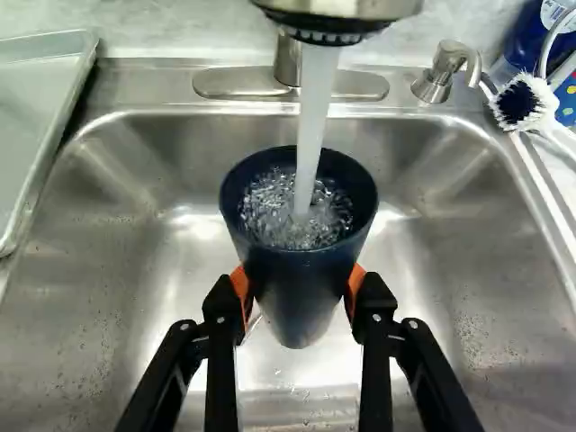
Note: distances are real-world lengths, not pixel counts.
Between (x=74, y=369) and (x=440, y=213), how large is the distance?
558 mm

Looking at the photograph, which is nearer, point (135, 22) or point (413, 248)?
point (135, 22)

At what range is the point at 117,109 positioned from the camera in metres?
0.26

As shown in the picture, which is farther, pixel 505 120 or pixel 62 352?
pixel 505 120

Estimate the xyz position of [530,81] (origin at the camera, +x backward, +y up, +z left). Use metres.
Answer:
(-0.251, 0.177, -0.286)

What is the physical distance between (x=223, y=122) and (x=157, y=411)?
289 mm

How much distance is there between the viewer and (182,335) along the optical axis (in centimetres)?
11.4

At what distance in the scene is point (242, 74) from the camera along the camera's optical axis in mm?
286

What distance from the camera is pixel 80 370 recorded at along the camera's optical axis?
0.24m

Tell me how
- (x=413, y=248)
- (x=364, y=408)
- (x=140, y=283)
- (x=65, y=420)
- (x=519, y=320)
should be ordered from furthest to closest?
(x=413, y=248), (x=140, y=283), (x=519, y=320), (x=65, y=420), (x=364, y=408)

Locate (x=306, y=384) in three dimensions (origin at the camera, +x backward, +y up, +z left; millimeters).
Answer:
(-342, -254, -15)

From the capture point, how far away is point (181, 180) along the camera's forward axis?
0.36 m

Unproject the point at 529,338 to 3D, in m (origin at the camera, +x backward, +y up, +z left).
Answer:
(-0.243, -0.132, -0.272)

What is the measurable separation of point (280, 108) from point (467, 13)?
0.30 metres

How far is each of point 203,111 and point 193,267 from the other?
0.26 m

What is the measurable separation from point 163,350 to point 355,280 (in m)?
0.12

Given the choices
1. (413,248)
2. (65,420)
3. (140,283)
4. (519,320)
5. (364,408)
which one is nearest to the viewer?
(364,408)

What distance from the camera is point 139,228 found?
35.1 centimetres

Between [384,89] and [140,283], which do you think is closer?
[384,89]

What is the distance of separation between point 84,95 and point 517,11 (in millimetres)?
602

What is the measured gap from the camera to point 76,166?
0.24 metres

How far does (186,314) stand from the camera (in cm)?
36.4

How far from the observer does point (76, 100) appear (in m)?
0.24
